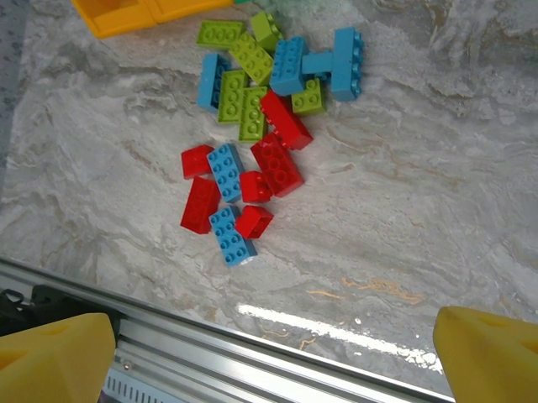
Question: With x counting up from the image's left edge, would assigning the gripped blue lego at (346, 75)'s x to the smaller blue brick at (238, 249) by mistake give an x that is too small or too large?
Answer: Too large

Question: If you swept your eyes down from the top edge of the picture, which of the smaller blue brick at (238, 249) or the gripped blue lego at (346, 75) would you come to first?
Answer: The gripped blue lego

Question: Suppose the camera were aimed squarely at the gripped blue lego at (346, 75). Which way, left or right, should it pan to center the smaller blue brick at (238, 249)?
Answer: Left

